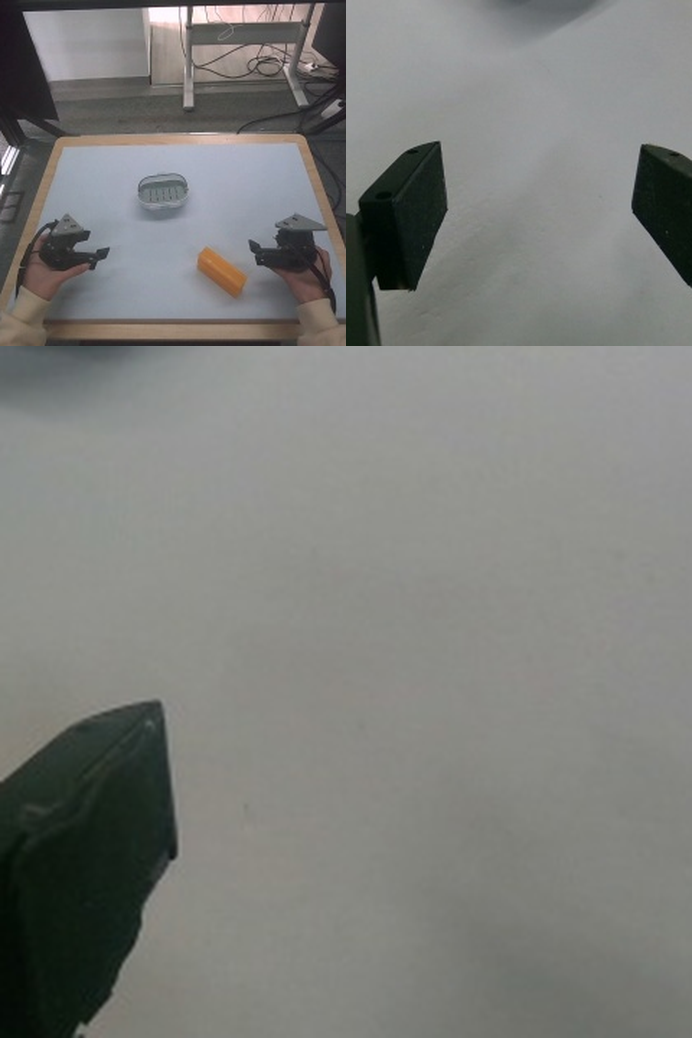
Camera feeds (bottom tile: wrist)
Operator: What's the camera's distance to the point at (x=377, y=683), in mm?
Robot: I'd estimate 177 mm.
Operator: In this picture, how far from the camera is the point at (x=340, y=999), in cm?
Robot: It's about 13.8 cm away.
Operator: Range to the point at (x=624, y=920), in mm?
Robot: Its depth is about 142 mm.
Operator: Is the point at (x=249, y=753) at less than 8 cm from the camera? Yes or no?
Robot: No
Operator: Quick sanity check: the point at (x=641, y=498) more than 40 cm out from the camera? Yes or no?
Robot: No
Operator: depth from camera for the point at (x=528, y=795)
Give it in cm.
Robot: About 15.8 cm from the camera.
